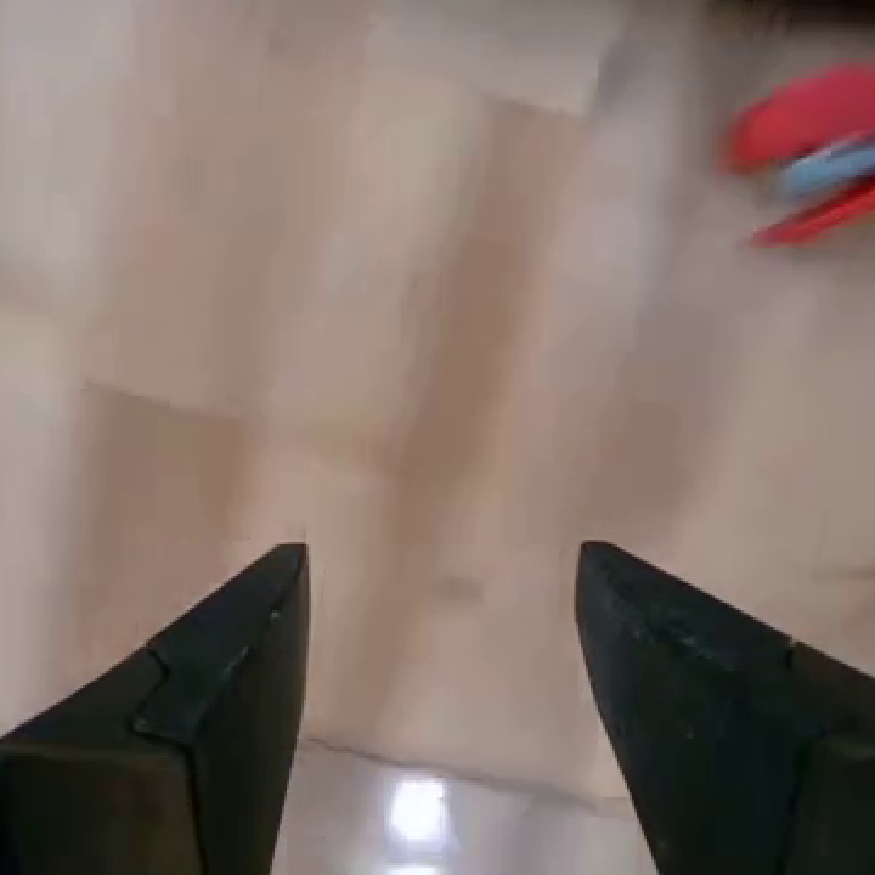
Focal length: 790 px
With respect to the fingers, the red stapler seen at x=873, y=134 is located on the right.
Moving straight along its axis, the tool tip reaches the level of the red stapler seen at x=873, y=134 after 41 mm.
